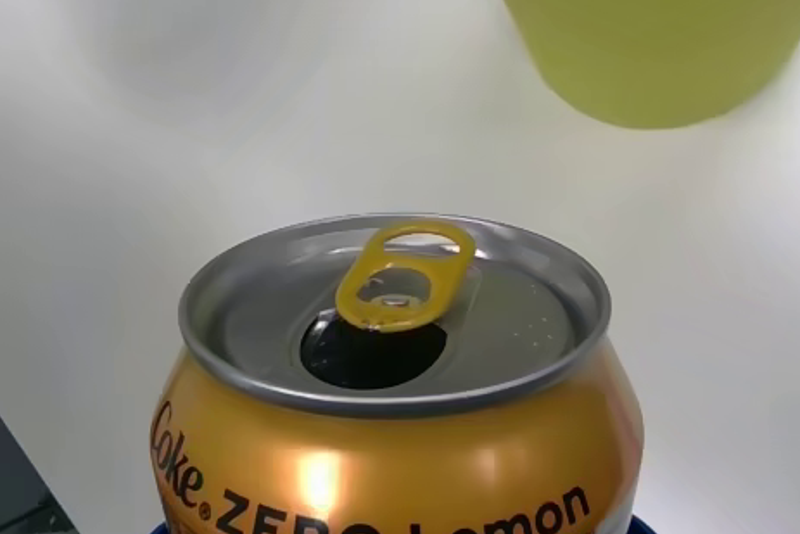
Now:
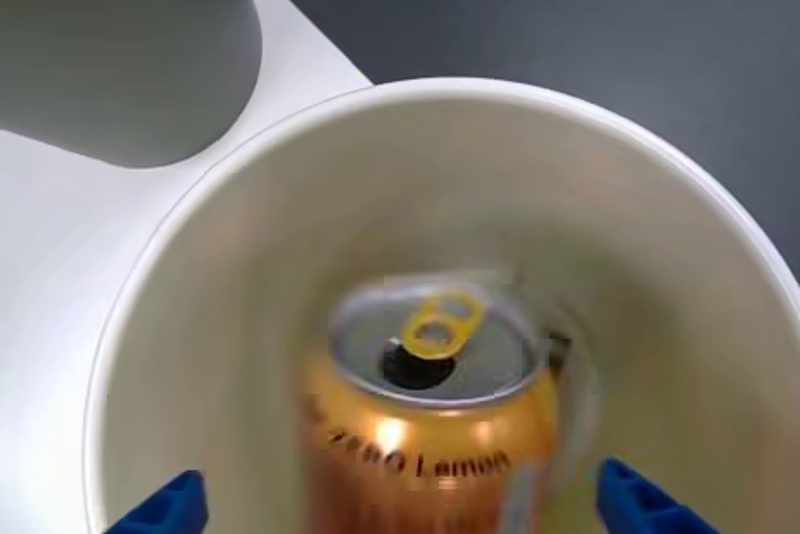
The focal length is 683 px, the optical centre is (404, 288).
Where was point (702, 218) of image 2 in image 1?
out of view
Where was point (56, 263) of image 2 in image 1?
[258, 6]
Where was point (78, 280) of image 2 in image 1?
[278, 15]
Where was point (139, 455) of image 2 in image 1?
out of view
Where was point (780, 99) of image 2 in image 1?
out of view
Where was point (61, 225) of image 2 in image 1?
out of view
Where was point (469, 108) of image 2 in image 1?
out of view
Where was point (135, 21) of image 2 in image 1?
out of view
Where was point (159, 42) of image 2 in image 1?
out of view
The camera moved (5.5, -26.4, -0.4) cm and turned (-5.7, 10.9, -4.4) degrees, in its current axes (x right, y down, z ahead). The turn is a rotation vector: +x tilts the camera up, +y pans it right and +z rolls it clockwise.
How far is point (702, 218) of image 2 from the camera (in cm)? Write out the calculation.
Same point in image 1: out of view, so can't triangulate
Depth ≈ 19.6 cm
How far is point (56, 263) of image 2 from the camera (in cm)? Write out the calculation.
Same point in image 1: (258, 6)
Lens distortion: small
Without the rotation = (258, 6) rotated by (5.7, -10.9, 4.4) degrees = (131, -115)
Parallax in y = -115 - 263 = -378 px
Pixels from centre = -115 - 288 = -403 px
Depth = (focal length · move down - pixels from centre · move ahead) / parallax = (683 · (-26.4) - (-403) · (-0.4)) / (-378) = (-18031.2 - 161.2) / (-378) = -18192.4 / (-378) = 48.1 cm
